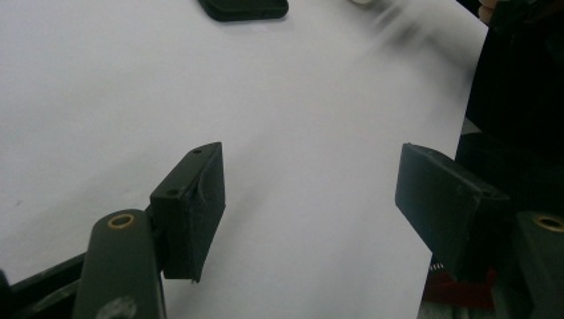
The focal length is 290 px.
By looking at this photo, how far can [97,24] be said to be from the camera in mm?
174

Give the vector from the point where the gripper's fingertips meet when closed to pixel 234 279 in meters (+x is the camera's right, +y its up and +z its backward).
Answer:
(-0.032, -0.050, -0.022)

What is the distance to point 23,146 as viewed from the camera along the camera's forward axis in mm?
127

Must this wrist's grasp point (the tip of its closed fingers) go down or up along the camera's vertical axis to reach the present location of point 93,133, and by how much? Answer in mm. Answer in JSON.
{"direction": "up", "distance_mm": 19}

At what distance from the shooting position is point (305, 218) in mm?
165

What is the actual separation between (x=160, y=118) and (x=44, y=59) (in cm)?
6.6

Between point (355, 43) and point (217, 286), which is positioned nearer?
point (217, 286)

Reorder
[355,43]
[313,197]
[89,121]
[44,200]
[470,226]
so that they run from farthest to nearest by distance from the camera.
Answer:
[355,43] → [313,197] → [89,121] → [44,200] → [470,226]

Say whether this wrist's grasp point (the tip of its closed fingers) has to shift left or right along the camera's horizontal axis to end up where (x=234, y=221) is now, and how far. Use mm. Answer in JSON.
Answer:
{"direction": "left", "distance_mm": 34}

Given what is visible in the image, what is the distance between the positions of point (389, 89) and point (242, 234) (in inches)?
7.69

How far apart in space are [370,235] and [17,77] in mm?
207

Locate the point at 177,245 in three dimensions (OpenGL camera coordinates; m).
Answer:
(-0.026, -0.022, -0.072)

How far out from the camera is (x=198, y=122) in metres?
0.168

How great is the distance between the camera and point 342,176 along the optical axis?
191 mm

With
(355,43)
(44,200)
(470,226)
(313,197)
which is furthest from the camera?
(355,43)

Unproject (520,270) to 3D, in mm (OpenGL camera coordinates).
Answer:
(51, -24, -61)

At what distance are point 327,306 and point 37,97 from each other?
0.177m

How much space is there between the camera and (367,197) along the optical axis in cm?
19.1

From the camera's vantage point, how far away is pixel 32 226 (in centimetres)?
11.5

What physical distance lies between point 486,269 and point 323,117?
15.1cm

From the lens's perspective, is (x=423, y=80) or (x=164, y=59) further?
(x=423, y=80)

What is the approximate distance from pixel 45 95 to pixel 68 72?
0.018m

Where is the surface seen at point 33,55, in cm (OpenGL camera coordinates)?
(-12.9, 5.4, -15.0)

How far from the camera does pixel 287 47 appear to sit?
9.27 inches

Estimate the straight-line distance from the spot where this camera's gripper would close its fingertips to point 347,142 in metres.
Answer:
0.105

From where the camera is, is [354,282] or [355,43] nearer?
[354,282]

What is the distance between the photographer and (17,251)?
4.30 inches
